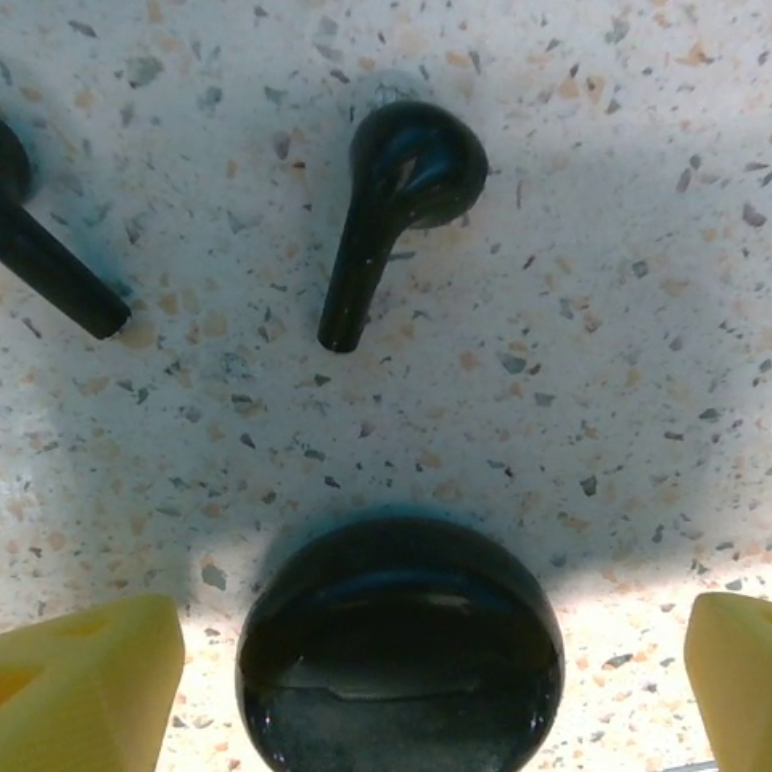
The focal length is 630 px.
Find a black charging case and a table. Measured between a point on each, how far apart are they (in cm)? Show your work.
Black charging case: at (401, 644), depth ≈ 9.0 cm
Table: at (743, 322), depth ≈ 9.3 cm
Gap across the image ≈ 6.9 cm
Depth gap = 9.3 − 9.0 = 0.3 cm
Total distance = √(gap across the image² + depth gap²) = √(6.9² + 0.3²) = 6.9 cm
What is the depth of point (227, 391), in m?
0.09
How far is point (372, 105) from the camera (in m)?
0.08
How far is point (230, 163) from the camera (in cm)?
7.9
